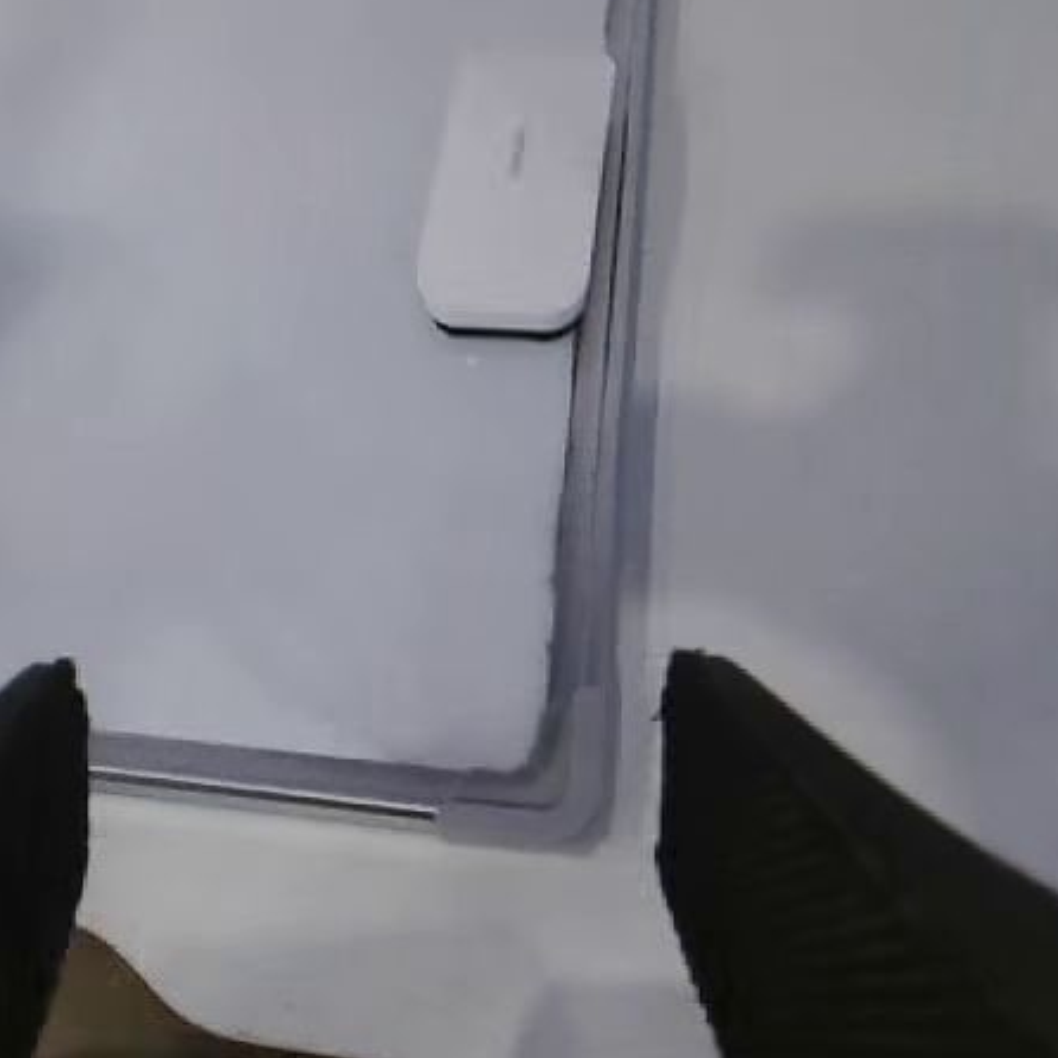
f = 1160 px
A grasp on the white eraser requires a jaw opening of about 2.4 inches.
